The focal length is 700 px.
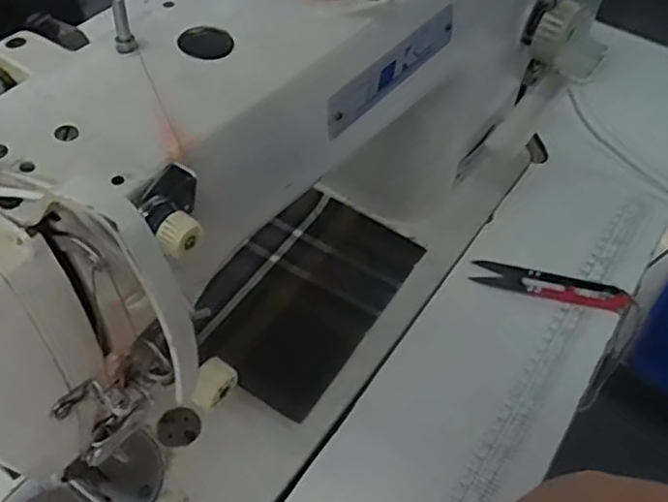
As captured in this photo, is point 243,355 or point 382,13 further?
point 243,355

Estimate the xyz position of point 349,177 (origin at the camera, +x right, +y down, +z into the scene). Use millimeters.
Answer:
(11, -53, 512)

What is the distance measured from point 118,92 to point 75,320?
0.08m

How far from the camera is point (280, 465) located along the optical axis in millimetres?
390

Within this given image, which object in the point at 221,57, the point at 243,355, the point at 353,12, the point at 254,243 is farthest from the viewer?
the point at 254,243

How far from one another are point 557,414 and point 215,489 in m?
0.21

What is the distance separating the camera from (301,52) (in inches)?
11.17

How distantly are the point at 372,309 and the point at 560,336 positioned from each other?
0.12 m

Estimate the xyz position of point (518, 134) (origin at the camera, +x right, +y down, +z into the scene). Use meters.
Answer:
(0.157, -0.099, 0.596)

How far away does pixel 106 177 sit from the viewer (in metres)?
0.22

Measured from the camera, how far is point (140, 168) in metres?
0.23

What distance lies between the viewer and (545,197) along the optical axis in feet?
1.99

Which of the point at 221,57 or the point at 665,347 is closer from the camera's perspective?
the point at 221,57

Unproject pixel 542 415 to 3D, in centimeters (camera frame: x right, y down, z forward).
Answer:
(12.8, 10.1, 43.1)

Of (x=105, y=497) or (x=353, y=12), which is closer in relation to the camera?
(x=353, y=12)

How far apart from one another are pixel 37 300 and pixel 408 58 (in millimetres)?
204

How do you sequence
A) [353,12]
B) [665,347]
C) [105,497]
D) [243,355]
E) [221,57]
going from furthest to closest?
[665,347] > [243,355] > [105,497] > [353,12] > [221,57]

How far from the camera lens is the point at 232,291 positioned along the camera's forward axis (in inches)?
18.31

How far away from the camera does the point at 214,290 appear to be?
0.46 meters

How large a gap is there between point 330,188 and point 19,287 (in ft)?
1.11

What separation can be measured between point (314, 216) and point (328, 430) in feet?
0.55

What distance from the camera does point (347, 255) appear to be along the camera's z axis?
49.7 centimetres

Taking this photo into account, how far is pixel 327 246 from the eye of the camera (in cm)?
49.9
